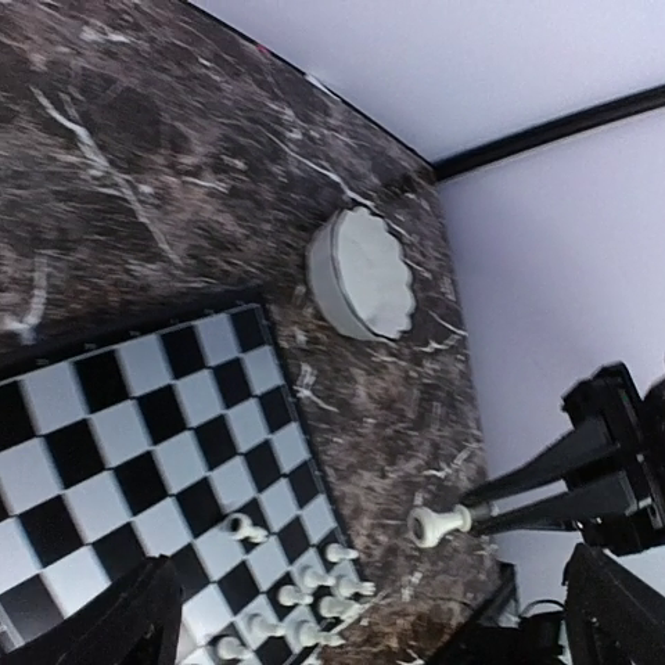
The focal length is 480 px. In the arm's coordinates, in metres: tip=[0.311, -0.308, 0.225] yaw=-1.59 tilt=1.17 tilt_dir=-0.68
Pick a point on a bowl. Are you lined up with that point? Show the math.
Bowl: at (363, 272)
Where the gripper would land if it went straight down: (57, 527)
Gap right in the picture ≈ 0.251 m
Gap up in the picture ≈ 0.254 m
Picture right, in the arm's axes = (cos(yaw), sin(yaw)) = (cos(-1.59), sin(-1.59)) = (-0.019, -1.000)
Picture up, in the arm's axes = (-sin(yaw), cos(yaw)) = (1.000, -0.019)
Move = gap right * picture right + gap up * picture up = 0.251 * (-0.019, -1.000) + 0.254 * (1.000, -0.019) = (0.249, -0.256) m
Target = tip + move = (0.311, -0.308) + (0.249, -0.256) = (0.560, -0.564) m
Length of the move = sqrt(0.249^2 + (-0.256)^2) = 0.357 m
Lined up (within 0.02 m)? 0.357 >= 0.02, so no
